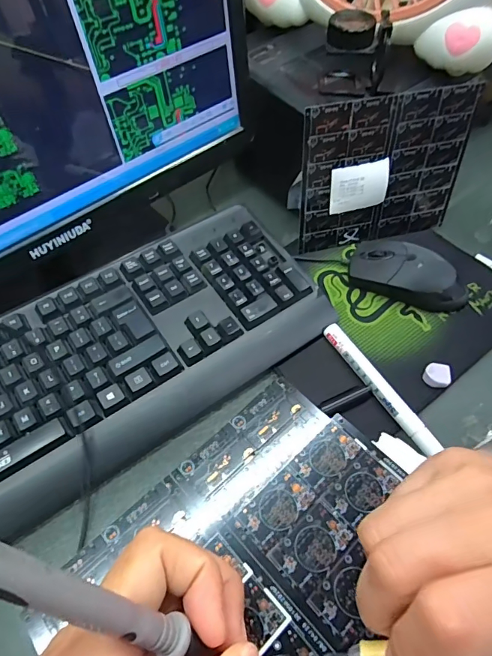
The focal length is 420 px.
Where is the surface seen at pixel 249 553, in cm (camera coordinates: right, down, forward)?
(0.2, 10.6, 19.8)

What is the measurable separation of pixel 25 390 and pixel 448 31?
0.46m

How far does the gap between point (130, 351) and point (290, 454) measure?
0.17m

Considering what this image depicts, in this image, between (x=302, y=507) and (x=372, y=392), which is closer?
(x=302, y=507)

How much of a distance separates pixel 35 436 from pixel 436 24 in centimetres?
47.7

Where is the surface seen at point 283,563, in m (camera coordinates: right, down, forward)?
(0.018, 0.109, 0.195)

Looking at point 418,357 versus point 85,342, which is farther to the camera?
point 418,357

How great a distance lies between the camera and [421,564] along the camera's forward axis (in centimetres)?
14.4

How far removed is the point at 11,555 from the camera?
10.0 centimetres

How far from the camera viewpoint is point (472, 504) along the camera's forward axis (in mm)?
155

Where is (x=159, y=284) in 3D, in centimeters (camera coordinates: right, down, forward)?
(-7.7, -3.8, 37.4)

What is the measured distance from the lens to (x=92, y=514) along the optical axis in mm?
305

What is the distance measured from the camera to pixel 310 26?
441 mm

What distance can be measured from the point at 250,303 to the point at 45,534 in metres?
0.24

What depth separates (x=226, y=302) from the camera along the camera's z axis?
0.37 metres

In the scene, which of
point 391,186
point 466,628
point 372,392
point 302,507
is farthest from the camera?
point 391,186

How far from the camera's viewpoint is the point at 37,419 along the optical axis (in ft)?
1.02

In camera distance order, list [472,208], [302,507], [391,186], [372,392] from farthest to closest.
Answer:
[472,208] > [391,186] > [372,392] > [302,507]

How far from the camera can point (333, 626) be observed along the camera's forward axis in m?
0.18

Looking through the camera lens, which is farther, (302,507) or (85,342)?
(85,342)

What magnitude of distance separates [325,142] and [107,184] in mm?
190

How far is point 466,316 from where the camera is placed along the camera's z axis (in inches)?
16.09

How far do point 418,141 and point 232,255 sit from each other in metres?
0.20
